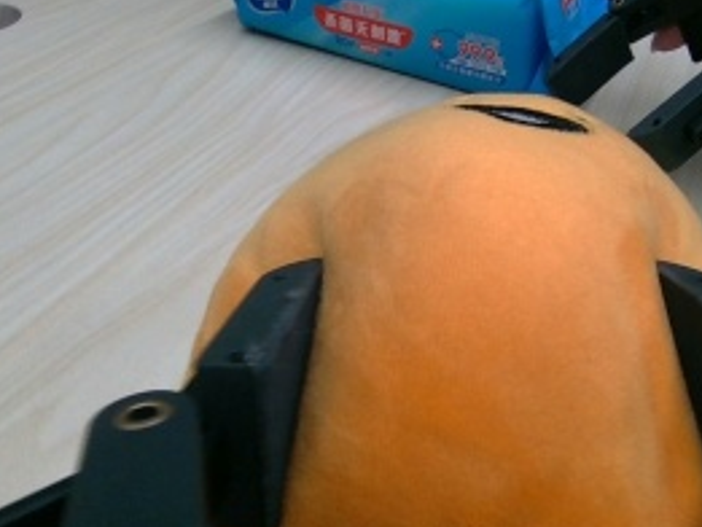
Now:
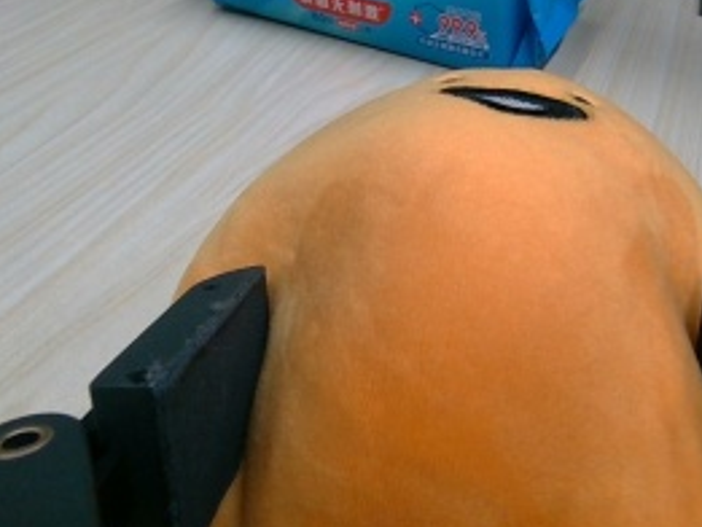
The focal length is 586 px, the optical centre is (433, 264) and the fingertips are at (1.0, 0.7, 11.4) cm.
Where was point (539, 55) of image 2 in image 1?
[553, 81]
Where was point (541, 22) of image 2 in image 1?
[557, 50]
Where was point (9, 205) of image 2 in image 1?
[41, 215]
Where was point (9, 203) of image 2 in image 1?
[41, 212]
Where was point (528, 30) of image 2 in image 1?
[544, 58]
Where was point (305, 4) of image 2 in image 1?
[329, 27]
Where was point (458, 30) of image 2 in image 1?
[477, 56]
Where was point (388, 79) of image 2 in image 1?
[407, 102]
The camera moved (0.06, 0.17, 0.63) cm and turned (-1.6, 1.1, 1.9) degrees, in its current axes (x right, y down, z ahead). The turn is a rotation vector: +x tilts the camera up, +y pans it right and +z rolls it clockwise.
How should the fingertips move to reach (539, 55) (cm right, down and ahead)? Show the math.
Same point in image 1: (553, 81)
Lens distortion: small
Corrected for the turn = (553, 81) rotated by (1.6, -1.1, -1.9) degrees = (536, 60)
Disparity in y = 60 - 55 = 5 px, too small to triangulate
Depth: about 30.3 cm
Right of the camera = (x - centre x) * depth / focal length = (539 - 433) * 30.3 / 586 = 5.5 cm
Down from the camera = (y - centre y) * depth / focal length = (55 - 264) * 30.3 / 586 = -10.8 cm
Offset = (right, down, depth) - fingertips = (5.5, -10.8, 30.3) - (1.0, 0.7, 11.4) = (4.5, -11.5, 18.9) cm
Between the fingers? no
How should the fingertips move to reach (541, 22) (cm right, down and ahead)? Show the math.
Same point in image 1: (557, 50)
Lens distortion: small
Corrected for the turn = (557, 50) rotated by (1.6, -1.1, -1.9) degrees = (539, 28)
Disparity in y = 28 - 22 = 6 px, too small to triangulate
Depth: about 29.4 cm
Right of the camera = (x - centre x) * depth / focal length = (541 - 433) * 29.4 / 586 = 5.4 cm
Down from the camera = (y - centre y) * depth / focal length = (22 - 264) * 29.4 / 586 = -12.1 cm
Offset = (right, down, depth) - fingertips = (5.4, -12.1, 29.4) - (1.0, 0.7, 11.4) = (4.4, -12.8, 18.0) cm
Between the fingers? no
